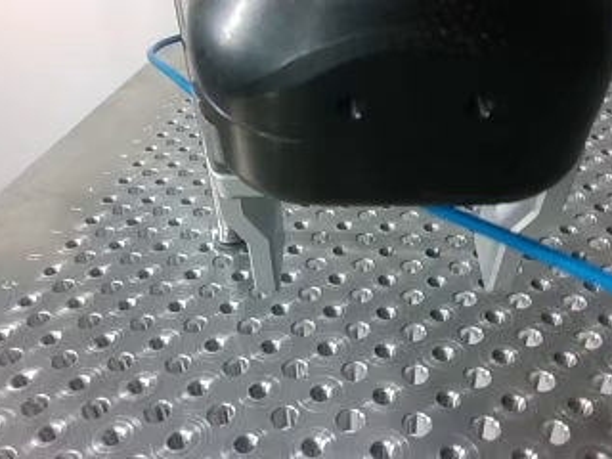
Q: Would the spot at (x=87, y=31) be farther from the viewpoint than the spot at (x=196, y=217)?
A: Yes
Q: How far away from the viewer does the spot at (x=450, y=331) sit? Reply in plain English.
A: Judging by eye, the spot at (x=450, y=331) is 20.4 cm from the camera.
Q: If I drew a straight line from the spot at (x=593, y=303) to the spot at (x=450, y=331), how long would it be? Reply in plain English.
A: Measured point to point, the spot at (x=593, y=303) and the spot at (x=450, y=331) are 5.8 cm apart.
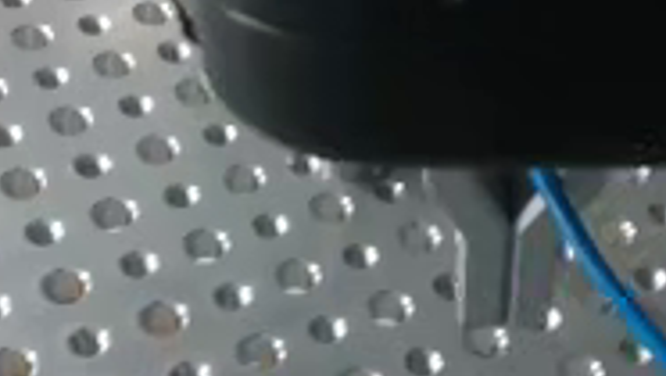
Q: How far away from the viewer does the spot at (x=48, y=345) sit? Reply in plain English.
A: Judging by eye, the spot at (x=48, y=345) is 20.6 cm from the camera.
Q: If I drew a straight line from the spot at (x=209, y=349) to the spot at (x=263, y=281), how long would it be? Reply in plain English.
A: Measured point to point, the spot at (x=209, y=349) and the spot at (x=263, y=281) are 1.9 cm apart.
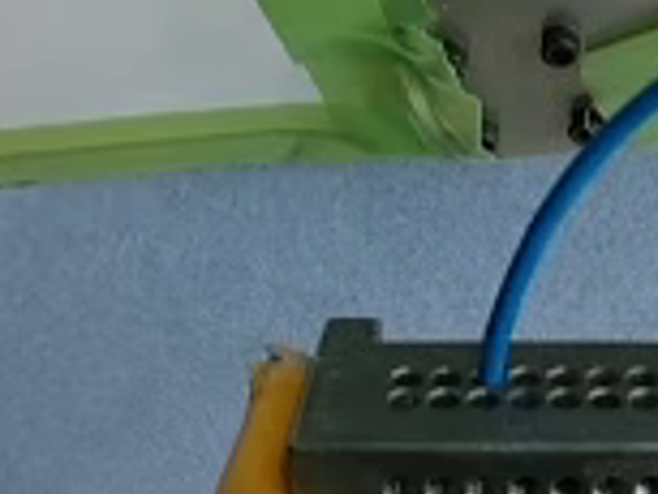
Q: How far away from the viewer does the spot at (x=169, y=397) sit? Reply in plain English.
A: Judging by eye, the spot at (x=169, y=397) is 48.5 cm from the camera.
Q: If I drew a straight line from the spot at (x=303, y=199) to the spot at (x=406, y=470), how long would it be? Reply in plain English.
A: Measured point to point, the spot at (x=303, y=199) and the spot at (x=406, y=470) are 31.5 cm apart.
